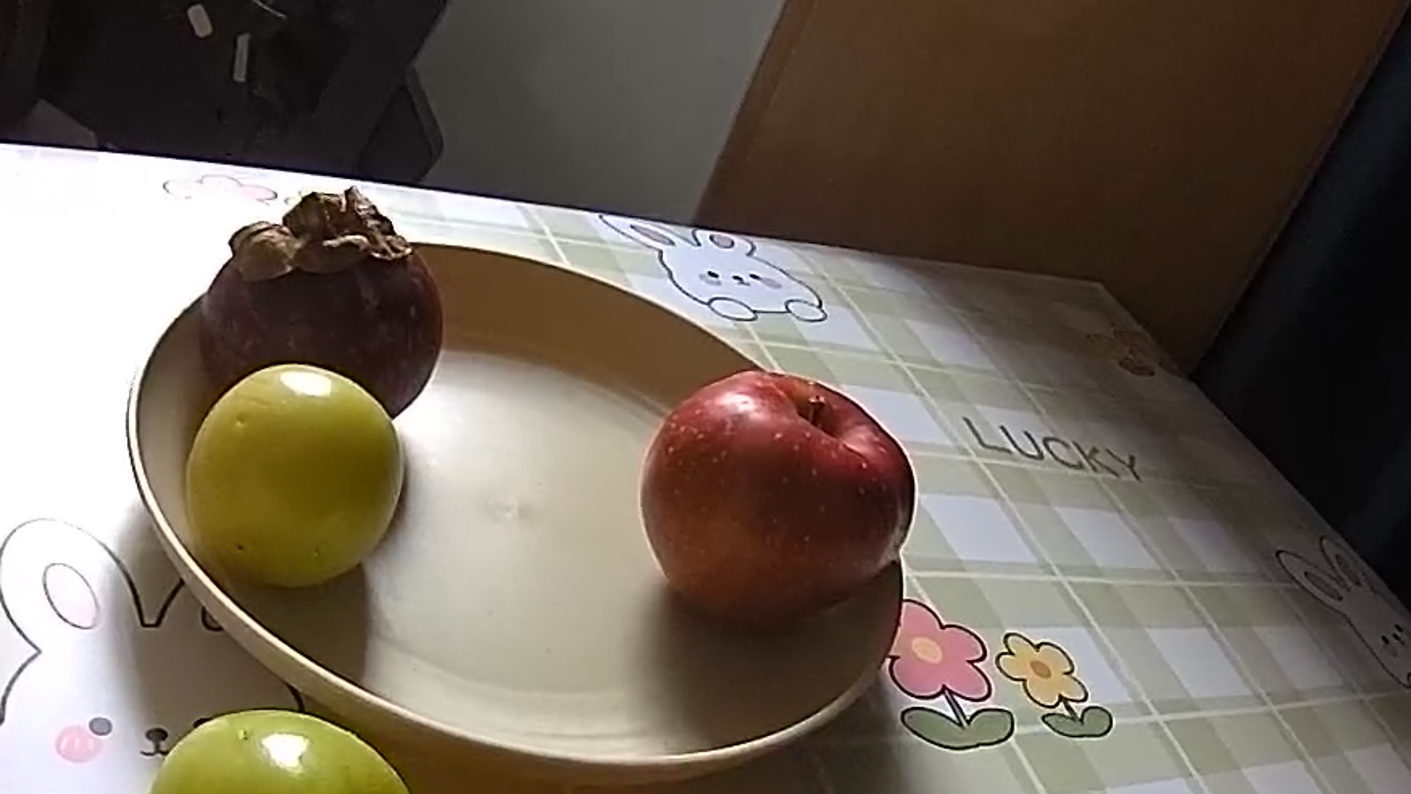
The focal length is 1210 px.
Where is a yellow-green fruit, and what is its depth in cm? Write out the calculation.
Pixel: (294, 476)
Edges: (264, 581), (324, 370)
Apparent size = sqrt((324 - 264)^2 + (581 - 370)^2) = 219 px
Physical size ≈ 4.6 cm
Depth = focal length * physical size / apparent size = 1210 * 4.6 / 219 = 25.4 cm
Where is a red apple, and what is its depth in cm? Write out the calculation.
Pixel: (778, 497)
Edges: (651, 548), (894, 439)
Apparent size = sqrt((894 - 651)^2 + (548 - 439)^2) = 266 px
Physical size ≈ 6.4 cm
Depth = focal length * physical size / apparent size = 1210 * 6.4 / 266 = 29.1 cm
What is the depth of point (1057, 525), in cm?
41.1
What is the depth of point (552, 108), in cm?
128.0
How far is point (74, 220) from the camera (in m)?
0.353
